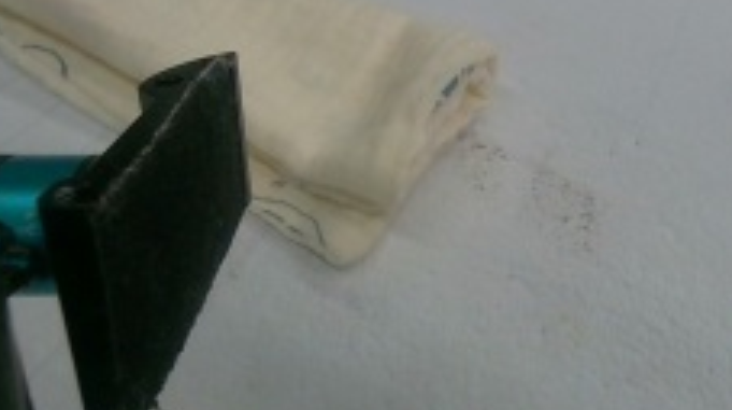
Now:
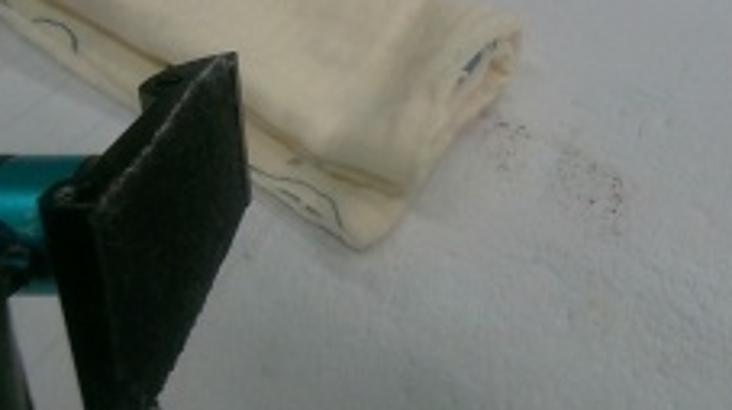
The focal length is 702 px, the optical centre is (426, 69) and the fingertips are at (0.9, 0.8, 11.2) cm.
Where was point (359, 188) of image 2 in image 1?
[341, 209]
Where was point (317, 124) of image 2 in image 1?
[300, 146]
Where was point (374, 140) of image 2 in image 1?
[356, 161]
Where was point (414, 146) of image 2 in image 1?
[394, 168]
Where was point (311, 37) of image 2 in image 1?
[294, 62]
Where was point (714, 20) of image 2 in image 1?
[683, 45]
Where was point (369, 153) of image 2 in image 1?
[350, 174]
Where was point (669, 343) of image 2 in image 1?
[637, 355]
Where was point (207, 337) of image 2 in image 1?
[197, 351]
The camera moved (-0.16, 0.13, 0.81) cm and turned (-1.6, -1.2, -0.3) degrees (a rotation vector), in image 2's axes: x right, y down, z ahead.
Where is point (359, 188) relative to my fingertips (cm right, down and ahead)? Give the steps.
In image 1: (341, 209)
Lens distortion: small
Corrected for the turn = (341, 209) rotated by (1.6, 1.2, 0.3) degrees = (356, 188)
Disparity in x = 356 - 359 = -3 px, too small to triangulate
Depth ~ 17.6 cm
Right of the camera = (x - centre x) * depth / focal length = (359 - 426) * 17.6 / 702 = -1.7 cm
Down from the camera = (y - centre y) * depth / focal length = (188 - 69) * 17.6 / 702 = 3.0 cm
From the fingertips = (right, down, depth) - fingertips = (-1.7, 3.0, 17.6) - (0.9, 0.8, 11.2) = (-2.6, 2.2, 6.4) cm
Is that point where the fingertips would close? no
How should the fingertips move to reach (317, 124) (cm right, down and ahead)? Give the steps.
In image 1: (300, 146)
Lens distortion: small
Corrected for the turn = (300, 146) rotated by (1.6, 1.2, 0.3) degrees = (315, 125)
Disparity in x = 315 - 317 = -2 px, too small to triangulate
Depth ~ 17.9 cm
Right of the camera = (x - centre x) * depth / focal length = (317 - 426) * 17.9 / 702 = -2.8 cm
Down from the camera = (y - centre y) * depth / focal length = (124 - 69) * 17.9 / 702 = 1.4 cm
From the fingertips = (right, down, depth) - fingertips = (-2.8, 1.4, 17.9) - (0.9, 0.8, 11.2) = (-3.7, 0.6, 6.7) cm
Is that point where the fingertips would close? no
